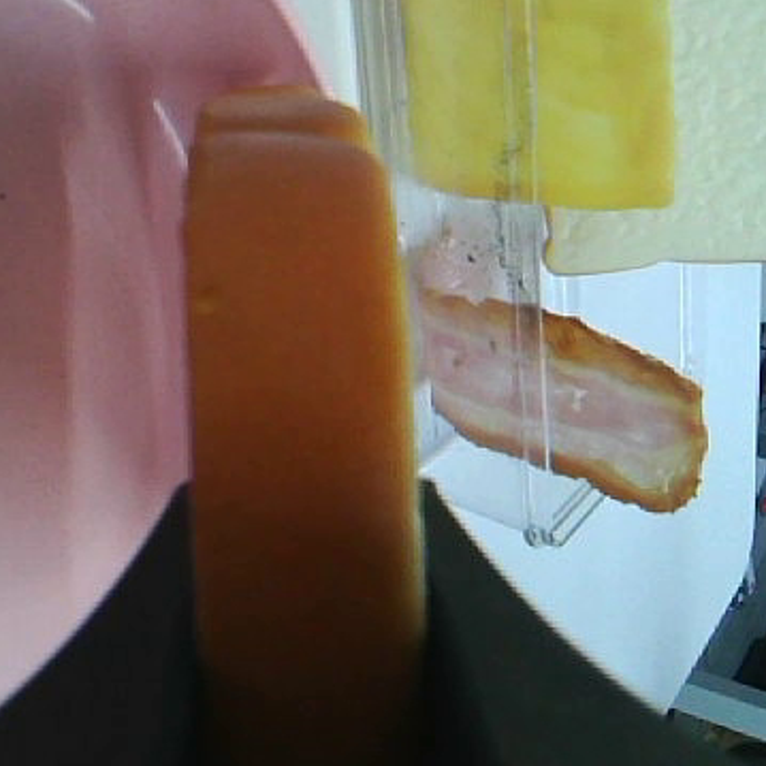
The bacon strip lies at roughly 26.2 cm from the camera.
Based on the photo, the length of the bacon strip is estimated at 8.4 cm.
